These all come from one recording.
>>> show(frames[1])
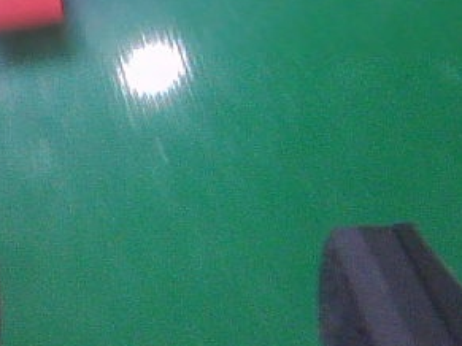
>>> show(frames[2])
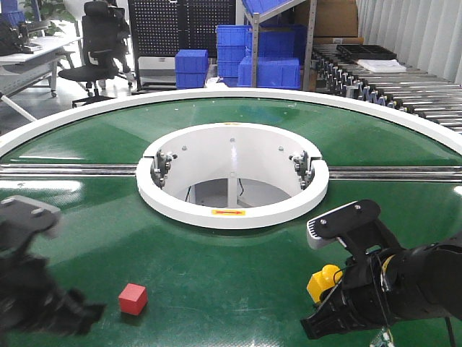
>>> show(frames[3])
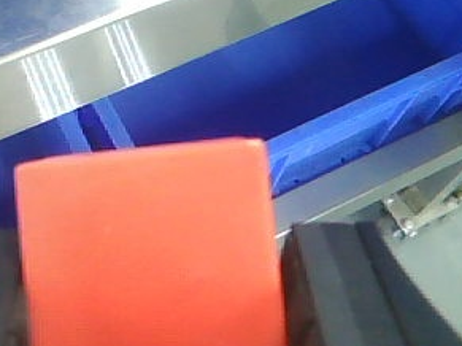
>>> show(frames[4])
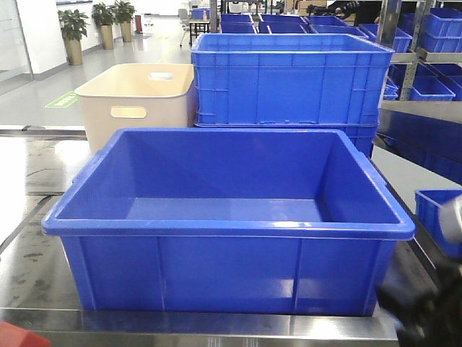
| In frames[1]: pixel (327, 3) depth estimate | 34.3 cm |
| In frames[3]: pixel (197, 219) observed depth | 11.2 cm |
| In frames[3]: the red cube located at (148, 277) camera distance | 11.0 cm |
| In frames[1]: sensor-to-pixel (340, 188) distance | 32.3 cm |
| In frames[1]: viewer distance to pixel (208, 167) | 32.1 cm |
